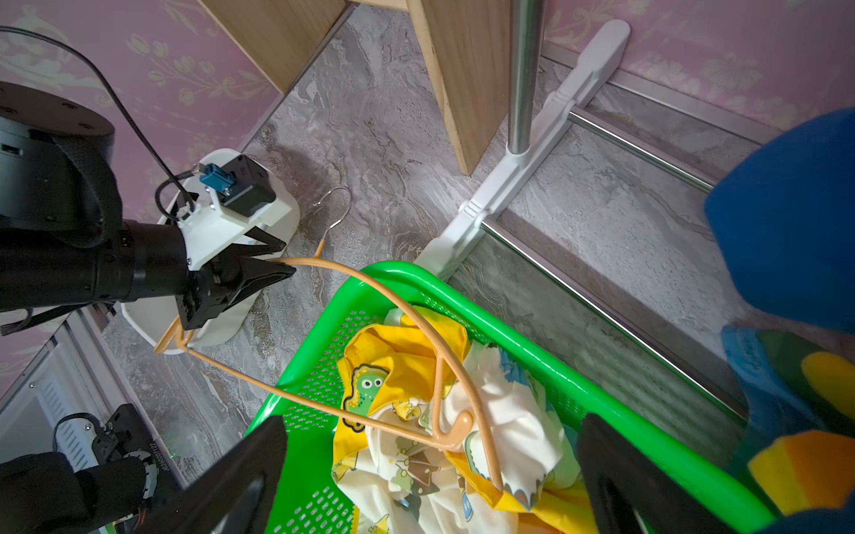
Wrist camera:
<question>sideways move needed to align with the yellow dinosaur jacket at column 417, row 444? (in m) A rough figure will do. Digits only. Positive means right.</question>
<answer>-0.01</answer>
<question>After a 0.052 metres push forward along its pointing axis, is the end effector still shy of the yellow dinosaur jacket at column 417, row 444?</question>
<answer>Yes</answer>
